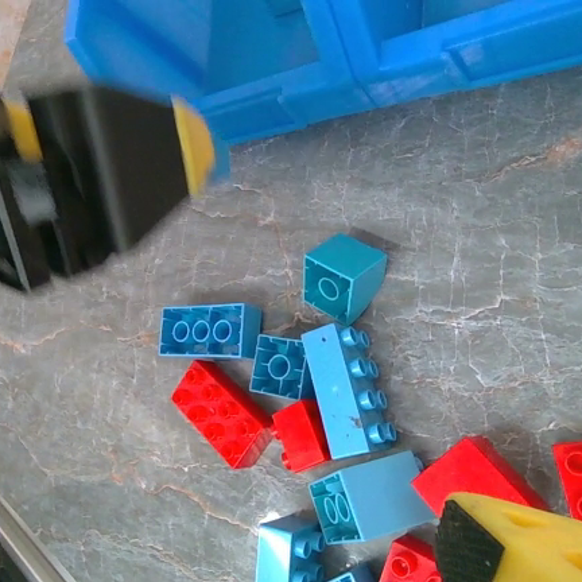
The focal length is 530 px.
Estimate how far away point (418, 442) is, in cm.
25.7
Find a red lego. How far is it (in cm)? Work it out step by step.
Pixel: (213, 403)
Endpoints: (185, 373), (260, 453)
Apparent size = sqrt((260 - 185)^2 + (453 - 373)^2) = 110 px
Real size: about 6.6 cm
Distance = focal length * real size / apparent size = 530 * 6.6 / 110 = 31.8 cm
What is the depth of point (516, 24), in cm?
20.2
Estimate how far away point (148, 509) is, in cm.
35.4
